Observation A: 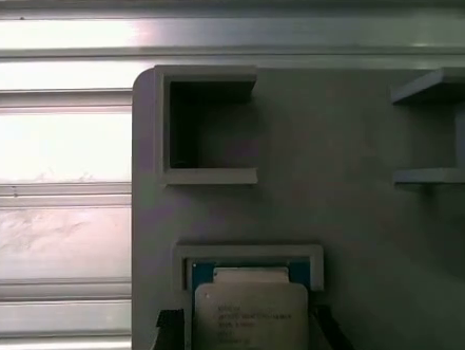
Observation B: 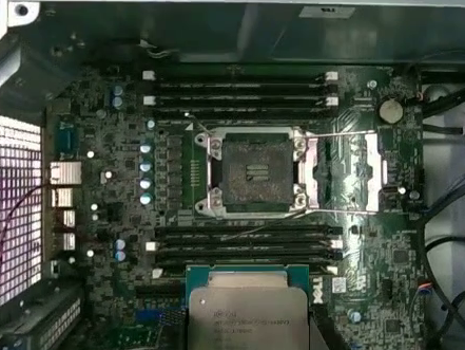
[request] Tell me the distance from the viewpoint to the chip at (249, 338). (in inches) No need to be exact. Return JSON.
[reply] {"estimate_in": 6}
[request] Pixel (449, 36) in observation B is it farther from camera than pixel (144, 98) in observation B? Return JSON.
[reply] {"estimate": false}
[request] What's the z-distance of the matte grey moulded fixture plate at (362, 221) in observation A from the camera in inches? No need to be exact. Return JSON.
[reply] {"estimate_in": 7}
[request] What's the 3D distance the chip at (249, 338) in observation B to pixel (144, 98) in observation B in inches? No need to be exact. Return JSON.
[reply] {"estimate_in": 9}
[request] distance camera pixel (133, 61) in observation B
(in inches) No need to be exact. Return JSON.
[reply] {"estimate_in": 13}
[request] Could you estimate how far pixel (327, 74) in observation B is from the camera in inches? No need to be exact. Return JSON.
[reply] {"estimate_in": 13}
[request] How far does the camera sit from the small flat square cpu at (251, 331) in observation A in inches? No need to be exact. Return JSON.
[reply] {"estimate_in": 6}
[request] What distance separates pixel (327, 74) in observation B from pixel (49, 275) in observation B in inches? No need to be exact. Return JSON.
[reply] {"estimate_in": 10}
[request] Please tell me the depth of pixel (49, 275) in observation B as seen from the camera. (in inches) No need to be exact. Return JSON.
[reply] {"estimate_in": 12}
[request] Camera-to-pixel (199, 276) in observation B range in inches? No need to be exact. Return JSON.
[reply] {"estimate_in": 6}
